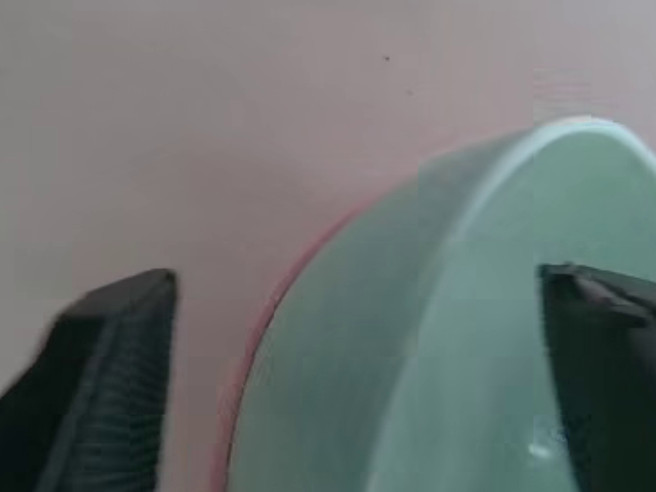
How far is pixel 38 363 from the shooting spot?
7.1cm

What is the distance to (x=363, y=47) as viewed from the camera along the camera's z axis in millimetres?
205

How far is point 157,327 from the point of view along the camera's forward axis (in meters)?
0.09

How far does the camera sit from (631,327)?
0.253ft

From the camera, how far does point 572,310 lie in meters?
0.09

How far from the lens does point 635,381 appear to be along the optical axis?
0.07 meters

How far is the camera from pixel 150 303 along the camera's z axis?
88 mm
